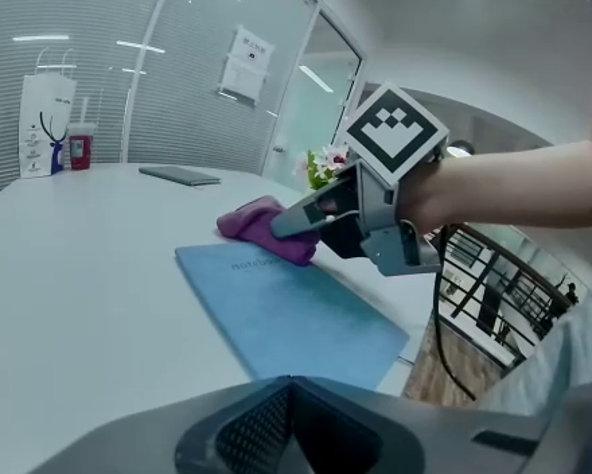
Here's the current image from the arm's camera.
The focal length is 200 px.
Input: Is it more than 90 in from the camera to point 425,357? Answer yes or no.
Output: No
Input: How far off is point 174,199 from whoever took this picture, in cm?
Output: Roughly 37 cm
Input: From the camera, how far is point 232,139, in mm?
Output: Roughly 1455 mm
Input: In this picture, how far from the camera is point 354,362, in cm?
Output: Roughly 13 cm
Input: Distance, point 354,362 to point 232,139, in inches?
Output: Roughly 65 in
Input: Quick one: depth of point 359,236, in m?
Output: Roughly 0.23 m
